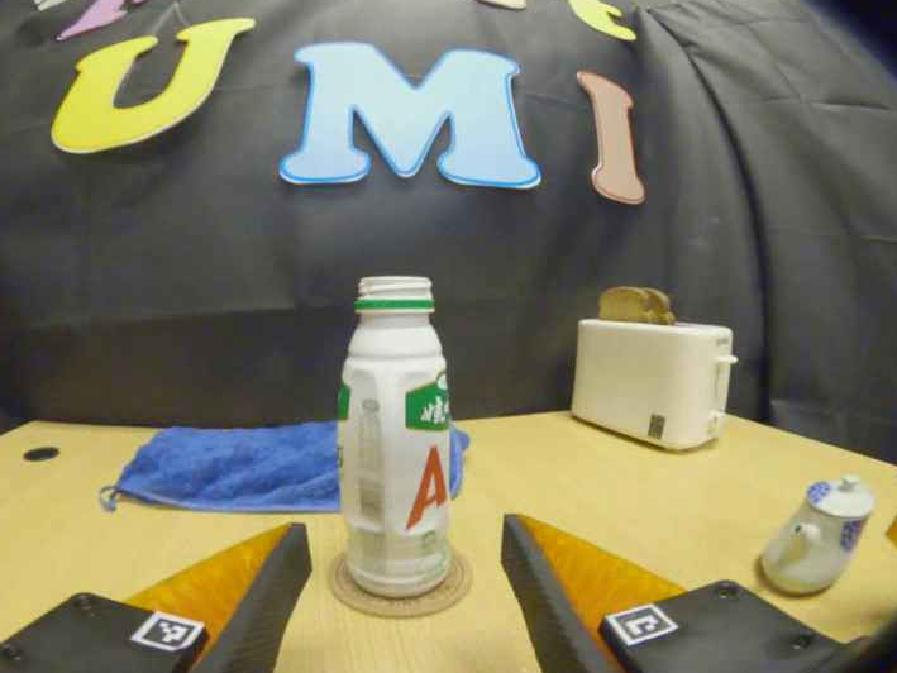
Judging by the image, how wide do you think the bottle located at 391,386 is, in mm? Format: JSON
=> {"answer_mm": 55}
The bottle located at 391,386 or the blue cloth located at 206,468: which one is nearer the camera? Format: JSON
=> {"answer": "bottle"}
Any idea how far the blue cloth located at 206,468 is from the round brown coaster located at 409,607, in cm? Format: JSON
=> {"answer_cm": 23.4}
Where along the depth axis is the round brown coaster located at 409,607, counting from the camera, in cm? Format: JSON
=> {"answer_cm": 20.0}
